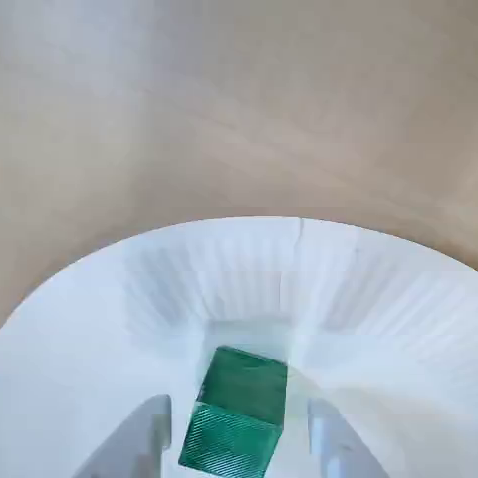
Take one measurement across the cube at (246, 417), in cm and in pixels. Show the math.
Physical span: about 2.2 cm
Endpoints: (197, 403), (283, 428)
Apparent span = sqrt((283 - 197)^2 + (428 - 403)^2) = 90 px
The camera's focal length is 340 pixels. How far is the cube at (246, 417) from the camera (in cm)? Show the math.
Depth = focal length * physical span / apparent span = 340 * 2.2 / 90 = 8.3 cm
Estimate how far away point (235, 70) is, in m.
0.08
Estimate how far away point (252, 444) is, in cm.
8.8
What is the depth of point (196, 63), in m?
0.08
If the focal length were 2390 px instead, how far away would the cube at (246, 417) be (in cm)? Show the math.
Depth = focal length * physical span / apparent span = 2390 * 2.2 / 90 = 58.4 cm
